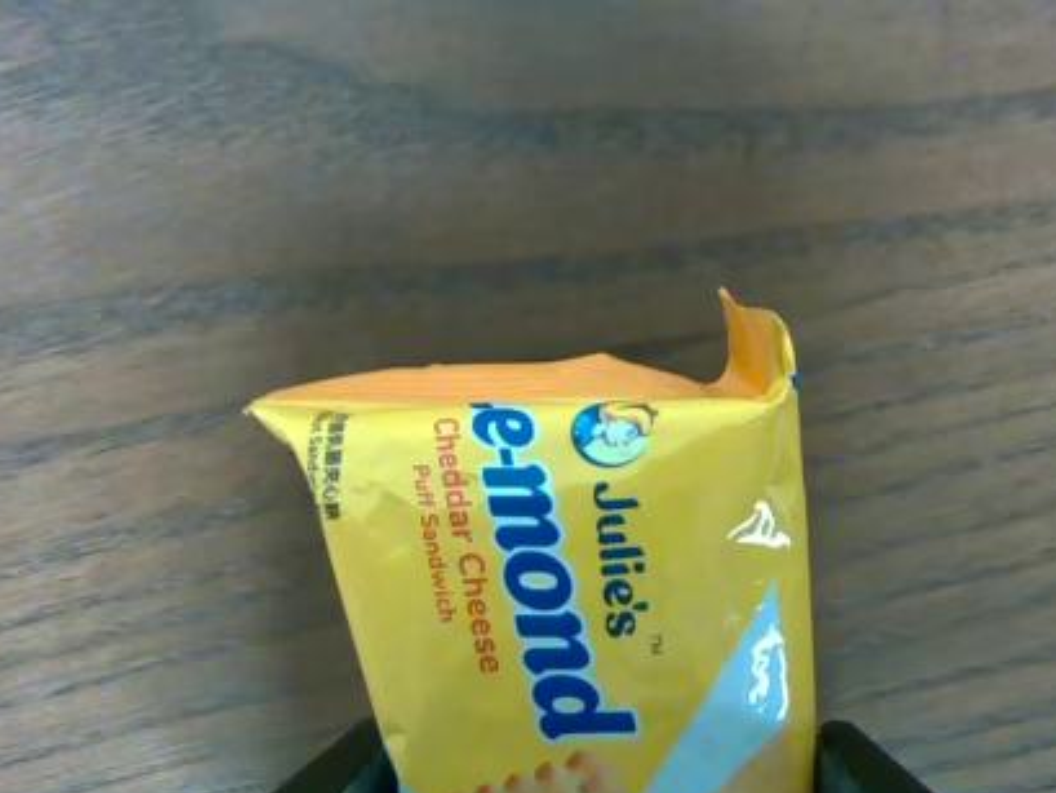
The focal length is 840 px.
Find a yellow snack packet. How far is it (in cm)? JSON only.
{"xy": [558, 502], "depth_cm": 7.8}
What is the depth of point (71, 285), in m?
0.110
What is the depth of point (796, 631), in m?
0.081
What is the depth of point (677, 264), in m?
0.108
